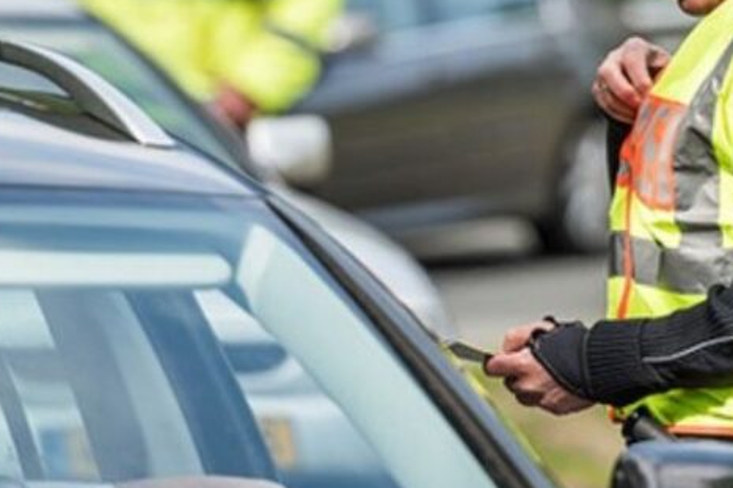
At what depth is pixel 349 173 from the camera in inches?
1107

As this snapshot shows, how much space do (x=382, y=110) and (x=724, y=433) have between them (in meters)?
19.6

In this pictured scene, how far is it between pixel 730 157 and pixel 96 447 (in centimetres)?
104

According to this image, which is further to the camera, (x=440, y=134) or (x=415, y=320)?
(x=440, y=134)

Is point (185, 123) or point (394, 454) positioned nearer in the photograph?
point (394, 454)

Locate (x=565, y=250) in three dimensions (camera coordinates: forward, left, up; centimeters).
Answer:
(3091, -85, -3)

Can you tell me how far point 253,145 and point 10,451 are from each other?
9976 mm

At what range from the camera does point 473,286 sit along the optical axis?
28.8 meters

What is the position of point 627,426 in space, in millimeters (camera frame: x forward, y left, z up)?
(9332, -337, -235)

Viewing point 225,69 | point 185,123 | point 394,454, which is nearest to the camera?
point 394,454

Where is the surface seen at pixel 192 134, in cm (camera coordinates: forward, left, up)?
(1516, 37, 23)

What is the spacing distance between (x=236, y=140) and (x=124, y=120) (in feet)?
23.4

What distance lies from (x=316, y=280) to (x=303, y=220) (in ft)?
0.81

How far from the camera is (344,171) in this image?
28063 millimetres

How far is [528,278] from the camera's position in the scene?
96.7ft

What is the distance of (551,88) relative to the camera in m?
30.5

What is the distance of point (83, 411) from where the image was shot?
26.8 ft

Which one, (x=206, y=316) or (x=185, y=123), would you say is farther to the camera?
(x=185, y=123)

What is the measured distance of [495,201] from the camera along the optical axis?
29928 mm

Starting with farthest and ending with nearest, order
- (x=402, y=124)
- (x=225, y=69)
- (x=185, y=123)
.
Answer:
1. (x=402, y=124)
2. (x=225, y=69)
3. (x=185, y=123)

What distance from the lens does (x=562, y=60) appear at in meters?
30.6

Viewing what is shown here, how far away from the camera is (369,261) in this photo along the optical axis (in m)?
16.8

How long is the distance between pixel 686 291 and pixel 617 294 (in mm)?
256
